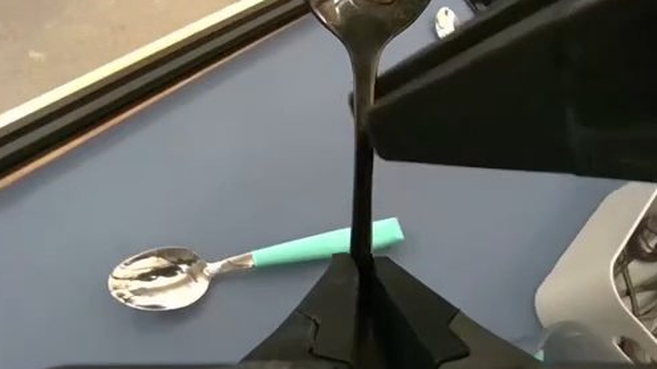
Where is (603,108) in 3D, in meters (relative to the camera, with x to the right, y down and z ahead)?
(0.049, -0.014, 0.077)

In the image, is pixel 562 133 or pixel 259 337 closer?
pixel 562 133

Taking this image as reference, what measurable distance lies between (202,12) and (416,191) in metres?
1.30

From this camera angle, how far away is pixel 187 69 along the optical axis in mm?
329

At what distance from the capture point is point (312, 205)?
0.32m

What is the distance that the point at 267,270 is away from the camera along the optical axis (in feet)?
0.94

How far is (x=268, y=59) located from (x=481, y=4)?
0.846 feet

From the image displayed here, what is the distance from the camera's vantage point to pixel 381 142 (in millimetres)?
88

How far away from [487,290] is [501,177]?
0.346 ft

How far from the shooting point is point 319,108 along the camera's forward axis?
35.6cm

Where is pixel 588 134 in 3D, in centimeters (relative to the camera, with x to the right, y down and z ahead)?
(4.8, -0.9, 7.9)

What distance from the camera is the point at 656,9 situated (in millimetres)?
69

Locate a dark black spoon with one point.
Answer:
[360, 155]

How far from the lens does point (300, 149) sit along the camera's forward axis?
1.097ft

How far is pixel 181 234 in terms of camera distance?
0.28 metres

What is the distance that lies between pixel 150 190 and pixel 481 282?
250 millimetres

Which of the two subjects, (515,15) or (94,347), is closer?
(515,15)

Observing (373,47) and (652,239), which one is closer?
(373,47)
